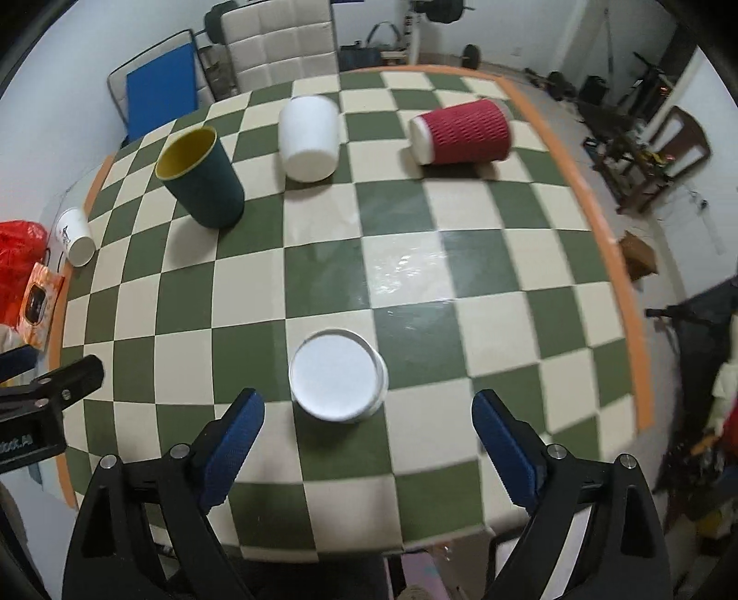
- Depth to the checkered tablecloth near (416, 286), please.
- ~27.0 cm
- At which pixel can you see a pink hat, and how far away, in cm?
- not in the image
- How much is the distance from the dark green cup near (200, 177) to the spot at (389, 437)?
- ~28.8 cm
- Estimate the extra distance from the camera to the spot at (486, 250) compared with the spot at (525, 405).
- ~4.6 cm
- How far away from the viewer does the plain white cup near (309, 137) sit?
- ~25.0 cm
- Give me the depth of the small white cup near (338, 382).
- ~16.0 cm
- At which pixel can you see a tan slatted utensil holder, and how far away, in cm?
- tan slatted utensil holder not visible
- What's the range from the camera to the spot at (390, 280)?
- ~27.1 cm
